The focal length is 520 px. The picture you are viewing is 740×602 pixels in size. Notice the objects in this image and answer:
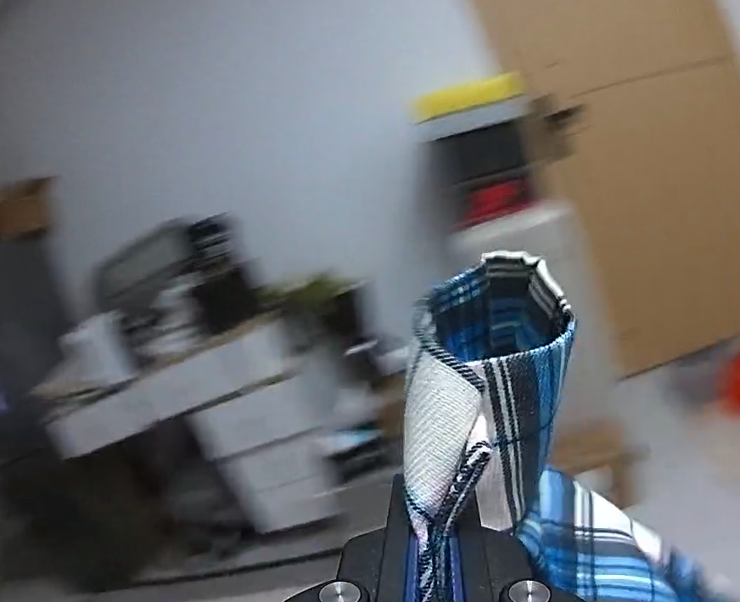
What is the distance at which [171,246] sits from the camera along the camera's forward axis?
166.1cm

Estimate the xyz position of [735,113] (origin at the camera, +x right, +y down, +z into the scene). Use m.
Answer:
(1.097, -0.618, 1.261)

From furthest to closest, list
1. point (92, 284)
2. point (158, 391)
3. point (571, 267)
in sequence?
point (92, 284) > point (158, 391) > point (571, 267)

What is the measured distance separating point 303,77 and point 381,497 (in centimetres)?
121.2

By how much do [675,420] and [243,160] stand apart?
1.505 meters

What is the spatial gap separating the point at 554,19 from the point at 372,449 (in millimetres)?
1287

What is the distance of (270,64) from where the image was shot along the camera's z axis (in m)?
1.512

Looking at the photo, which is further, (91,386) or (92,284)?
(92,284)

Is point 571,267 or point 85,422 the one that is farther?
point 85,422

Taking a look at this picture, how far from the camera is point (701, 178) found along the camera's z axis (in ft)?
4.405

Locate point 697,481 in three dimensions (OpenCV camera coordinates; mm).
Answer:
(760, 410, 999)

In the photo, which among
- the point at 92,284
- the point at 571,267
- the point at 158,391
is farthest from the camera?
the point at 92,284

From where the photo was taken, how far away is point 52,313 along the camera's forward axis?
5.508 feet

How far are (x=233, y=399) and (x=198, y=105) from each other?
0.948 meters

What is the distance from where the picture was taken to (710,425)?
115.2cm

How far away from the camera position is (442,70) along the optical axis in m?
1.434

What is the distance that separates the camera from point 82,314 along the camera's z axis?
1.819 metres

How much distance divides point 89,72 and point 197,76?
48.3 cm

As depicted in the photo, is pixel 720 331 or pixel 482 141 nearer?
pixel 482 141

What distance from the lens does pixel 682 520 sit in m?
0.919

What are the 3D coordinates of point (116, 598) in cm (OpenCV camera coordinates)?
(-94.2, 101.6, 149.8)

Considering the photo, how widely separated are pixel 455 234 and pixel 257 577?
3.870ft

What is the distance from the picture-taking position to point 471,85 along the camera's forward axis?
1.125 meters
